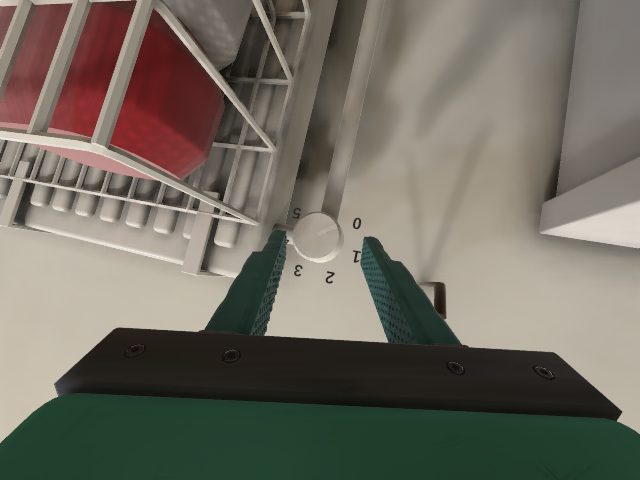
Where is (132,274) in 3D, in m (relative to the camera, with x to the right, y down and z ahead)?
(-0.252, 0.046, 0.358)

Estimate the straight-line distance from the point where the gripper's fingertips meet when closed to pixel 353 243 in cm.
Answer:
9.8

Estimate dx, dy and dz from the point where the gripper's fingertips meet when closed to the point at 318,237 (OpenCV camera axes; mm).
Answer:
(-4, -8, 10)

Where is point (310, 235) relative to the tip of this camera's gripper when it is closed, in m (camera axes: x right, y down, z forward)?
(-0.011, -0.010, 0.012)

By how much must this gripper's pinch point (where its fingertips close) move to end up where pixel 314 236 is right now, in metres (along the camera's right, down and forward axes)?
(-0.008, -0.009, 0.011)

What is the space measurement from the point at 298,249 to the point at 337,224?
0.038 m

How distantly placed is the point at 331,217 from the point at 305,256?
0.127ft

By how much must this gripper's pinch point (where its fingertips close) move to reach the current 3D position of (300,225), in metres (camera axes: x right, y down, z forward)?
(-0.020, -0.018, 0.015)

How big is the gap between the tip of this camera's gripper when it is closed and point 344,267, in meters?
0.096

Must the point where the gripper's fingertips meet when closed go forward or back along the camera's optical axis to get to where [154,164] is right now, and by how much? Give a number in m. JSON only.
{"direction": "back", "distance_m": 0.037}

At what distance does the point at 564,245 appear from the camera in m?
0.256

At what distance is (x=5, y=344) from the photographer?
0.387 meters

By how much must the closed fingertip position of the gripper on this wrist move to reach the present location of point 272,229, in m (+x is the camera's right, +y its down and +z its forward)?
(-0.049, -0.016, 0.046)

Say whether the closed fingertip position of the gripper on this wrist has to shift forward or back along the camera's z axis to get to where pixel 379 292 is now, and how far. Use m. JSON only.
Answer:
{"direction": "back", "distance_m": 0.058}

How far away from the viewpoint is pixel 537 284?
0.839ft

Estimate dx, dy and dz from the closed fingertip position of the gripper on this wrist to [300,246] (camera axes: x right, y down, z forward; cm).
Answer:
(-1.9, -0.1, 1.2)

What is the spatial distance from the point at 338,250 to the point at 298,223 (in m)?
0.040

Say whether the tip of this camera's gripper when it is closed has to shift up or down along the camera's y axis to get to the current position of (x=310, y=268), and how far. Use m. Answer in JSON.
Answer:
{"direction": "down", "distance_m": 0.027}

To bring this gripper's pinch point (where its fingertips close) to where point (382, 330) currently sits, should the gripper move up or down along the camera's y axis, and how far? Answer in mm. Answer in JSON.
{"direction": "down", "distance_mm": 89}

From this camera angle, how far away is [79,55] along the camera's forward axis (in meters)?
0.134
